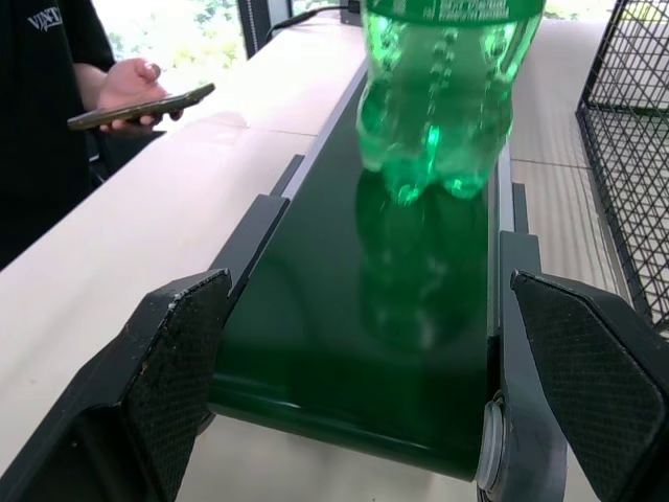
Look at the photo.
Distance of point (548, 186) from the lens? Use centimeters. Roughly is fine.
31 centimeters.
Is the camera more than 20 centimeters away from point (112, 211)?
Yep.
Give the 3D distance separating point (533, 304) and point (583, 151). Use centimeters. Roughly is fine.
32 centimeters.
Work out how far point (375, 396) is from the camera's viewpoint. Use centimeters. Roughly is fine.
12 centimeters.
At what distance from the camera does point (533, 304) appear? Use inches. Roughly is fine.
4 inches.
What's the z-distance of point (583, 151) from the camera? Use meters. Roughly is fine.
0.34 meters.
